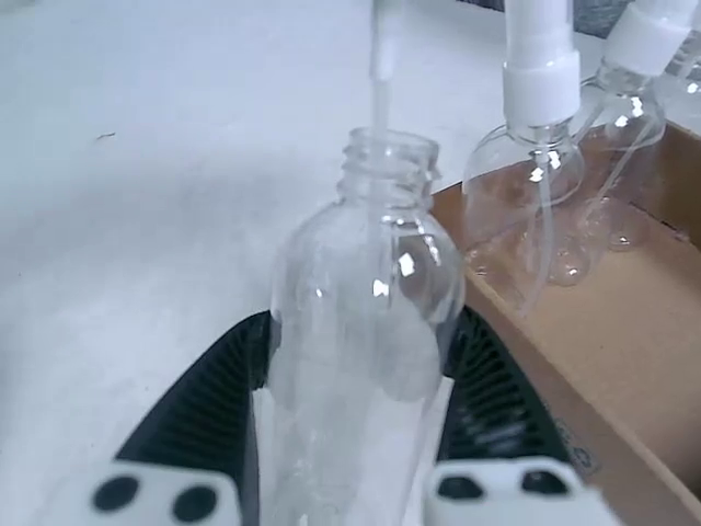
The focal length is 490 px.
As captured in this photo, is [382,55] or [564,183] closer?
[564,183]

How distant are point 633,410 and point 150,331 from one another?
216 mm

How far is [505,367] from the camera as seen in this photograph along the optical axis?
10.8cm

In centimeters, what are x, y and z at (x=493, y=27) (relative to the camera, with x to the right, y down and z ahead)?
(12.4, -22.2, 46.8)

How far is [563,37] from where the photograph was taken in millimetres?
131

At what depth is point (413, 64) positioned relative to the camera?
41.9 centimetres

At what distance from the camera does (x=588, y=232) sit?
260 millimetres

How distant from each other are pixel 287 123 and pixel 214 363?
276 mm

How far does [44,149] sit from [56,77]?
106 mm

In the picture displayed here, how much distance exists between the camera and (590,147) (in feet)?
0.642

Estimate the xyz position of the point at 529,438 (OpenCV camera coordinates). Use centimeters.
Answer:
(3.0, 3.1, 8.8)

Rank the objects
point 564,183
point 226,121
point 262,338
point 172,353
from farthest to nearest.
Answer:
point 226,121 > point 172,353 > point 564,183 > point 262,338

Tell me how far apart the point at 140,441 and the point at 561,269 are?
220 mm

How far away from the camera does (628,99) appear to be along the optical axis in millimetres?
171

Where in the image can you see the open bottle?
[367, 274]

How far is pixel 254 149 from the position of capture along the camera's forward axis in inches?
13.10

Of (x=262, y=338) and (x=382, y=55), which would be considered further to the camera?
(x=382, y=55)

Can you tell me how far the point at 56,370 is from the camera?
0.219 meters
